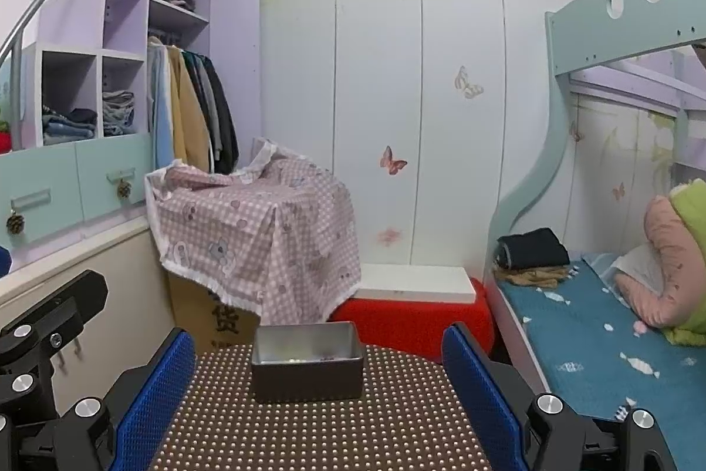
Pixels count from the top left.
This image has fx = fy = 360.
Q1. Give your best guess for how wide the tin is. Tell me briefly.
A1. roughly 14.3 cm

